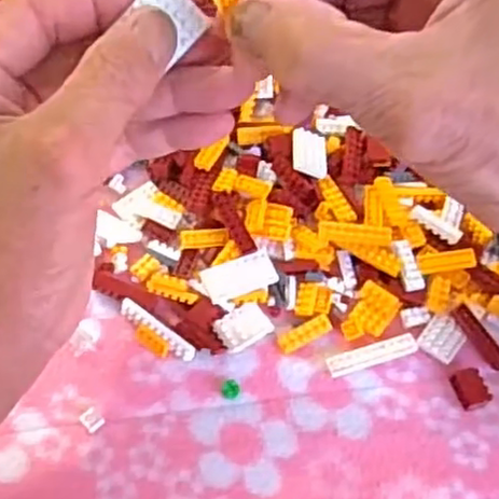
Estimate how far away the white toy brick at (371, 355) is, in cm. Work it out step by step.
Edge pixels: (327, 369), (417, 340)
True size ~ 4.1 cm
Size in pixels = sqrt((417 - 327)**2 + (369 - 340)**2) = 95 px
Focal length ~ 710 px
Distance from the camera = focal length * true size / size in pixels = 710 * 4.1 / 95 = 30.6 cm
